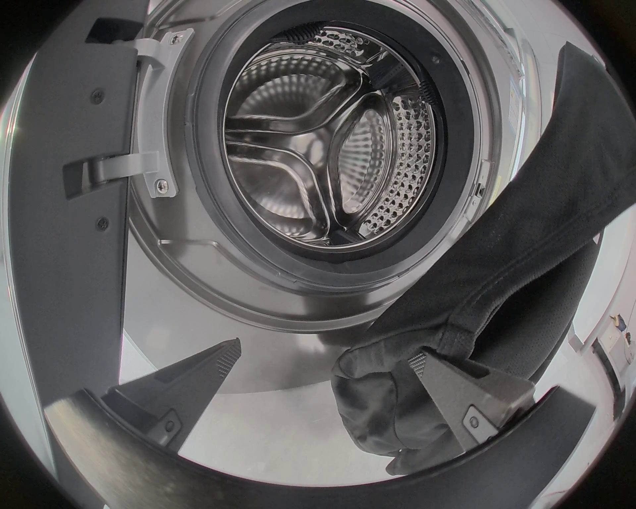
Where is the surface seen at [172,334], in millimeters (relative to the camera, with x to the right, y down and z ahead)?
(-167, 93, 150)

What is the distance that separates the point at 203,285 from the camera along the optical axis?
144 mm

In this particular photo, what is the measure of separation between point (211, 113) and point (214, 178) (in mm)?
45

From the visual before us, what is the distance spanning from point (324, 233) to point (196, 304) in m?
0.391

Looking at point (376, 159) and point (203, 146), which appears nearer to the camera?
point (203, 146)

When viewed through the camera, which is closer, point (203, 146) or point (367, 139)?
point (203, 146)

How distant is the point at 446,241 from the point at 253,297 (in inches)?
10.60

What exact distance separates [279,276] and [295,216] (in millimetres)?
310

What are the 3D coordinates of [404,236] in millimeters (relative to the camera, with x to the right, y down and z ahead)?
(135, -27, 250)

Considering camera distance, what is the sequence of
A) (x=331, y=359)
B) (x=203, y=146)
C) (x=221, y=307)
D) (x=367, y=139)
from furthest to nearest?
(x=367, y=139), (x=331, y=359), (x=221, y=307), (x=203, y=146)

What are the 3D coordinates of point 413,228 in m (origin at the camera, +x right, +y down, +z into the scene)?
(0.150, -0.040, 0.247)

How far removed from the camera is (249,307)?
0.171m

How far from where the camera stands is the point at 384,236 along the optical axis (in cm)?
26.8

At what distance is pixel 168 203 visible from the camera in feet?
0.333

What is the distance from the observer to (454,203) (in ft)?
0.634

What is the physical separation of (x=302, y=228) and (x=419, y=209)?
29.9cm

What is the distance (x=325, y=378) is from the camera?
32.5cm

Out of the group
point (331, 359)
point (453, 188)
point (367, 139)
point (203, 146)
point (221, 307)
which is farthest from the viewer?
point (367, 139)

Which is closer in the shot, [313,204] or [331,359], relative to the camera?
[331,359]

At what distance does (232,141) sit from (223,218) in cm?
30.9

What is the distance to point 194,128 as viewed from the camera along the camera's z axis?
82 mm

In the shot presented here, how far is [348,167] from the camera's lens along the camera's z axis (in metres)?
0.417

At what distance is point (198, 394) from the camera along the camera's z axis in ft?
0.180
